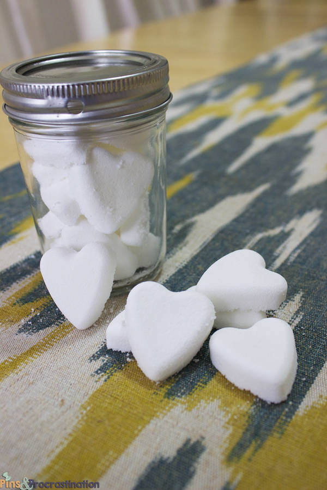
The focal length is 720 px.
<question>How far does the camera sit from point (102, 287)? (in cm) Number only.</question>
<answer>32.7</answer>
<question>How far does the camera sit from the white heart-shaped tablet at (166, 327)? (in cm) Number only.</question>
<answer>30.4</answer>
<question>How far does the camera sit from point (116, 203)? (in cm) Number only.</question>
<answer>33.2</answer>
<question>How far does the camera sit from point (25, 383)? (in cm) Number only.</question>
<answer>30.8</answer>
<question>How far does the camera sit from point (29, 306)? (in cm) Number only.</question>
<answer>35.4</answer>
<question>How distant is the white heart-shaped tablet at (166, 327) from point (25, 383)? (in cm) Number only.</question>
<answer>6.5</answer>
